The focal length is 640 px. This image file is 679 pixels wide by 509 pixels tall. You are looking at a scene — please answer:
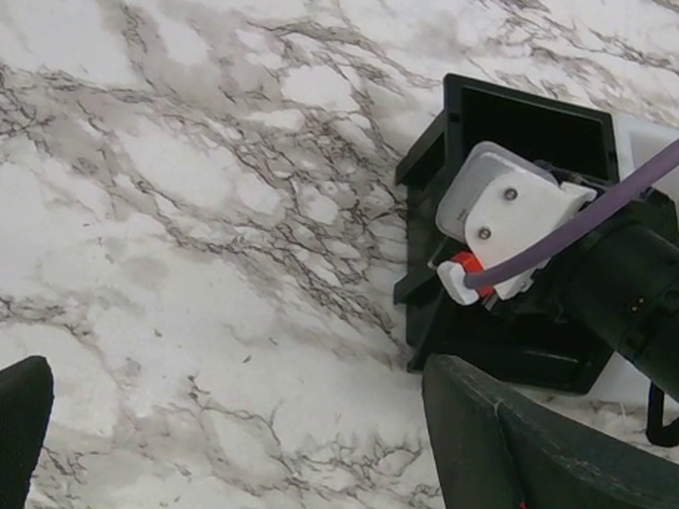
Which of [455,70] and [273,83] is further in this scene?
[455,70]

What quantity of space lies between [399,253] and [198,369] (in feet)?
0.526

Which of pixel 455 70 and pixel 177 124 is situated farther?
pixel 455 70

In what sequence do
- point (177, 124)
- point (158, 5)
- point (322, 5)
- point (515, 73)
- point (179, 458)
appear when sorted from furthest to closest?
point (515, 73) > point (322, 5) > point (158, 5) > point (177, 124) > point (179, 458)

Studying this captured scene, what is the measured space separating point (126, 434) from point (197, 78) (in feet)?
0.804

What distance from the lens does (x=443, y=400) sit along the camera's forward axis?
13.7 centimetres

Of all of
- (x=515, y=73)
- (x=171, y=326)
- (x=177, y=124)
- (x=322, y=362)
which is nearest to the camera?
(x=171, y=326)

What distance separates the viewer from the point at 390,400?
1.313ft

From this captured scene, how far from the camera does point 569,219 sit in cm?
28.7

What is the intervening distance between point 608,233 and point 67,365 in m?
0.289

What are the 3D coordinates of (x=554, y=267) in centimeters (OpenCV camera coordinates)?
(10.3, 0.7, 32.4)

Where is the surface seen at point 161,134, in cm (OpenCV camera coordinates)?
(-11.8, -7.9, 41.6)

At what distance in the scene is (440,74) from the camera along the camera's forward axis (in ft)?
1.701

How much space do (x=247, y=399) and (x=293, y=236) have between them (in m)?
0.112

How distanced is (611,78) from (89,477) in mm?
523

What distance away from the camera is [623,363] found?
434mm

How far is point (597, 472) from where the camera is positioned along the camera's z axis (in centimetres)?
8.2

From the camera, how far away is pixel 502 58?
549mm

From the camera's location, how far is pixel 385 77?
499mm

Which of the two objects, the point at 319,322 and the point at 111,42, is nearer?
the point at 319,322

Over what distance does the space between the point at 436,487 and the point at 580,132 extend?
0.251m

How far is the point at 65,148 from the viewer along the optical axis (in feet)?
1.279

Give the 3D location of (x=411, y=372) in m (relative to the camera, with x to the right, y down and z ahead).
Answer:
(0.044, 0.074, 0.406)
